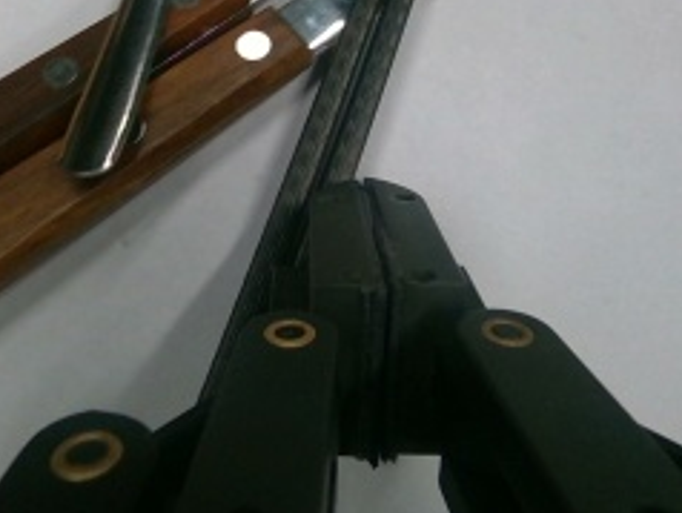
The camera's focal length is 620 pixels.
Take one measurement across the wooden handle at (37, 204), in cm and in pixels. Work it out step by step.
True span ≈ 1.4 cm
Opposite edges: (15, 168), (61, 241)
Span in pixels = √((61 − 15)² + (241 − 168)²) = 86 px
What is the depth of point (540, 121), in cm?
12.6
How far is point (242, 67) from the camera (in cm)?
11.2
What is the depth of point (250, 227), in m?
0.11
